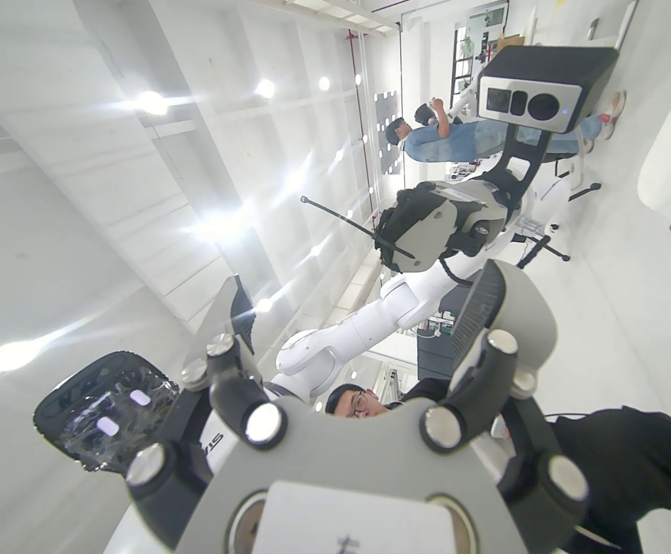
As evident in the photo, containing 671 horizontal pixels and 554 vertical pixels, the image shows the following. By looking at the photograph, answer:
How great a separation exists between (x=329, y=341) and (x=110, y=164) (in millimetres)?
3450

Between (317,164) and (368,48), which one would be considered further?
(368,48)

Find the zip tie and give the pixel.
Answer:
(341, 215)

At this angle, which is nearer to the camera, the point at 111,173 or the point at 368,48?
the point at 111,173

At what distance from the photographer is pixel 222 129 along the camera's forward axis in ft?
11.17

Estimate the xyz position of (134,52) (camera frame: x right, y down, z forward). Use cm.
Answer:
(-246.5, -230.9, 259.6)

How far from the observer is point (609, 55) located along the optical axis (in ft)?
0.39

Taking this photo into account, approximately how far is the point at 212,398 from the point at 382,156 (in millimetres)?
7516

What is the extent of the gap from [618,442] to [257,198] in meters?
4.46

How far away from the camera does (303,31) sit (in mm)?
4271

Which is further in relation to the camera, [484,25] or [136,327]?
[484,25]

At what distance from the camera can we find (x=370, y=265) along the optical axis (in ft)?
23.36

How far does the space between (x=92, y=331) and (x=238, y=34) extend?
4.29 metres

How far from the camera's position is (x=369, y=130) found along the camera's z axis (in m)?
6.28

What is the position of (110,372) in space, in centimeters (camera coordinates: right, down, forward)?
(-44.8, 20.7, 42.7)

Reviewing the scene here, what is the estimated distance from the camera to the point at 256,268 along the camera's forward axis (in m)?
4.35

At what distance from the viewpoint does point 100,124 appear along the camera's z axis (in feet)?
7.87

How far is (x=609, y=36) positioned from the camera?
1.74 meters
